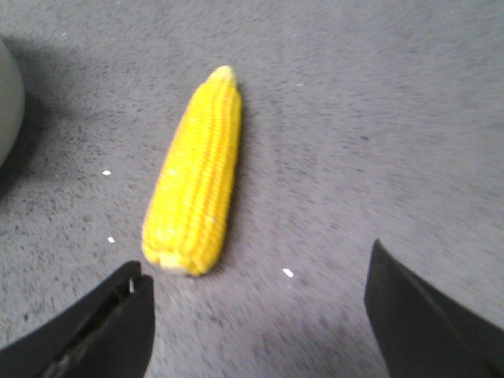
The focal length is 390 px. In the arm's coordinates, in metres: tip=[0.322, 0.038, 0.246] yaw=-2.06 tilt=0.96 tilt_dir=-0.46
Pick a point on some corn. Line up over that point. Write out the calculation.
Corn: pixel (186, 216)
Going straight down, the gripper lands at: (271, 367)
Gap right in the image ≈ -0.048 m
Gap up in the image ≈ 0.077 m
Image right, in the arm's axes = (cos(yaw), sin(yaw)) = (cos(-2.06), sin(-2.06)) = (-0.470, -0.883)
Image up, in the arm's axes = (-sin(yaw), cos(yaw)) = (0.883, -0.470)
Move = gap right × image right + gap up × image up = -0.048 × (-0.470, -0.883) + 0.077 × (0.883, -0.470) = (0.091, 0.006) m
New position = tip + move = (0.322, 0.038) + (0.091, 0.006) = (0.413, 0.044) m
Length of the move = √(0.091² + 0.006²) = 0.091 m
Already lined up (within 0.02 m)? 0.091 ≥ 0.02, so no
